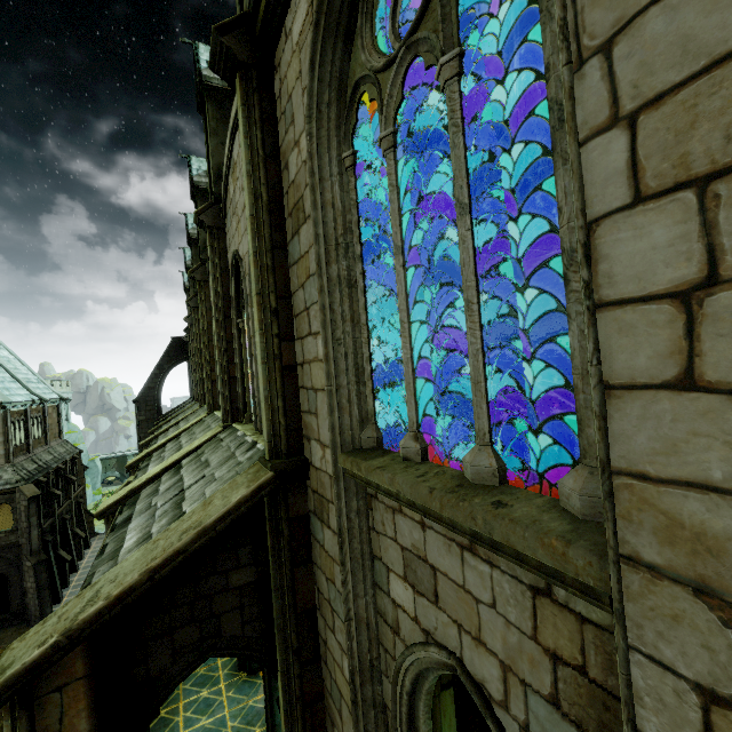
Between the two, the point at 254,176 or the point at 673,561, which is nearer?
the point at 673,561

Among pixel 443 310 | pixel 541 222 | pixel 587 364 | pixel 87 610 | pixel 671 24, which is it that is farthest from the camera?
pixel 443 310

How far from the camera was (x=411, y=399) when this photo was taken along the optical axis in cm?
355

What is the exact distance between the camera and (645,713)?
150 cm

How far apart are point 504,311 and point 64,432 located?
53887 millimetres

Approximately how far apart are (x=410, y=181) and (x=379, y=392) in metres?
3.27

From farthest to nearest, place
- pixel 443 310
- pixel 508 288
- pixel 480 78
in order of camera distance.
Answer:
1. pixel 443 310
2. pixel 508 288
3. pixel 480 78

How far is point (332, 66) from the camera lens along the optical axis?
13.8ft

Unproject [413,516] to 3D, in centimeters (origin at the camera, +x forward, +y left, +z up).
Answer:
(352, -46, -145)

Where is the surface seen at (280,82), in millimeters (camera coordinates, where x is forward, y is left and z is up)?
(5238, 1220, 4051)

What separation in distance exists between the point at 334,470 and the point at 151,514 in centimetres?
465

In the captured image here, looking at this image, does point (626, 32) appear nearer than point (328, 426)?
Yes

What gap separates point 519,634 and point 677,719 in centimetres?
117

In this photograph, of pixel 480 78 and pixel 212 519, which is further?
pixel 480 78

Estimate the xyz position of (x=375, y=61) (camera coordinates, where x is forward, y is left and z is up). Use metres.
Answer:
(3.70, -0.10, 3.08)

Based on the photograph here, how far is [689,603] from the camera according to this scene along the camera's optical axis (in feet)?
4.39

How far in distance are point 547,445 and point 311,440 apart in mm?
19345

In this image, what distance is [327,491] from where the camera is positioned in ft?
15.2

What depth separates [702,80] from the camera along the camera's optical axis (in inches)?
47.7

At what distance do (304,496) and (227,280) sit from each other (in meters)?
7.66

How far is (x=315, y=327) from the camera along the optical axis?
4668 mm

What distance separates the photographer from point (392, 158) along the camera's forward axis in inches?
141

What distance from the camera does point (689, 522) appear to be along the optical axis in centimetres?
132
